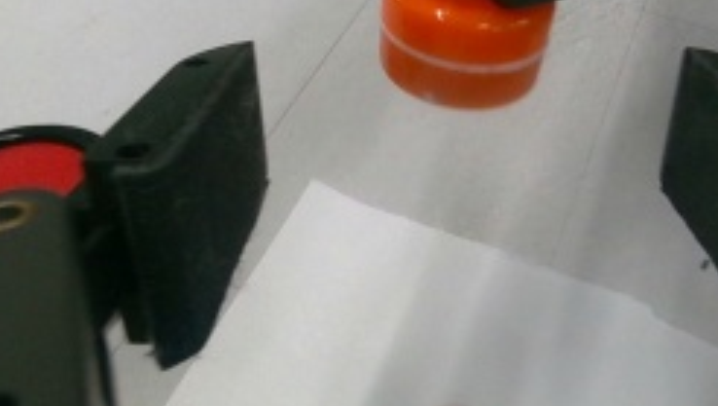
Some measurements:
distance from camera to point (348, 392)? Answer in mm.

157

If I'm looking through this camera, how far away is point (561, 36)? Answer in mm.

209

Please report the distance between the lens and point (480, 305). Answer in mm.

164

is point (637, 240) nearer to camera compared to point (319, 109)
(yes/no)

yes

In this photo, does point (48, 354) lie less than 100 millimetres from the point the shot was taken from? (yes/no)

yes

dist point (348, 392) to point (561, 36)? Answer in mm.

136

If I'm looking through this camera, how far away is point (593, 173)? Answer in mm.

181

